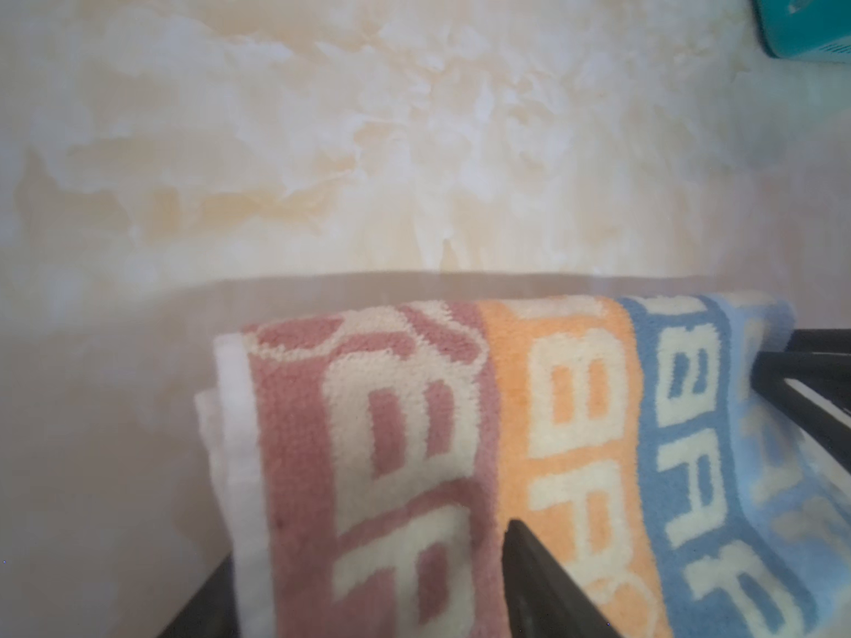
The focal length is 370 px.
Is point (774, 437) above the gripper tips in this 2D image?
yep
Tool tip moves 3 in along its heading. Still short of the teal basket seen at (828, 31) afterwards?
yep
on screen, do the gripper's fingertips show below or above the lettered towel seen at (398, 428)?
below
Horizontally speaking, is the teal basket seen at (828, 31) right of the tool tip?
yep
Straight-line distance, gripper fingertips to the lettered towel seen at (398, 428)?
33 mm
